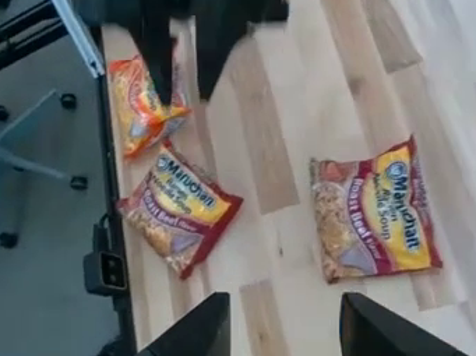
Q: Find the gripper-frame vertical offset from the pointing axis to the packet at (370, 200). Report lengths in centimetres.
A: down 6.6
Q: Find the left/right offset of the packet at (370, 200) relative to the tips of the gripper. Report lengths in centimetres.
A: right 11.3
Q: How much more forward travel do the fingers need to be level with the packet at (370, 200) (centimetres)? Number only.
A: 32.7
